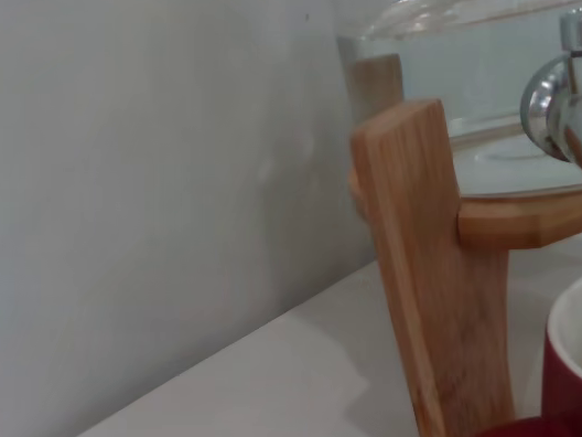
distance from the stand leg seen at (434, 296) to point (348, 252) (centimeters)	22.3
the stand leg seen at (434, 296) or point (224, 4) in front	stand leg seen at (434, 296)
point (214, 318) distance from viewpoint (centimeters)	39.9
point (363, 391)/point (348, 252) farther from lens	point (348, 252)
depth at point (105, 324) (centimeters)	35.9
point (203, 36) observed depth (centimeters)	35.8
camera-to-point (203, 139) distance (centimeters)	37.2
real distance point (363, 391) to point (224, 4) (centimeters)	21.3
